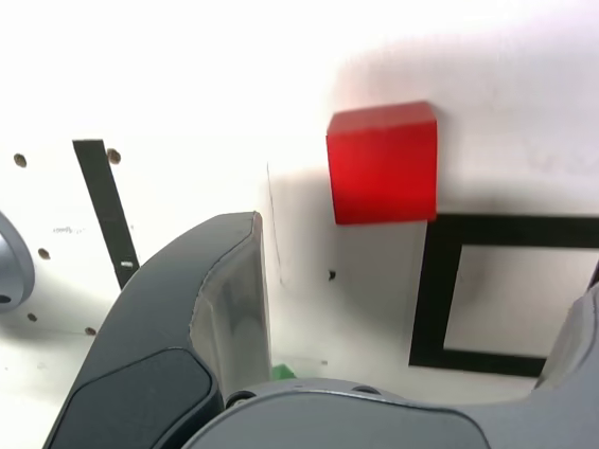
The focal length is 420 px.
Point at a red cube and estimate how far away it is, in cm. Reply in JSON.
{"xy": [381, 147], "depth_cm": 15.5}
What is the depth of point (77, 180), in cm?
24.5
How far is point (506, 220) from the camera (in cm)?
19.8
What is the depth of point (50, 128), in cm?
23.1
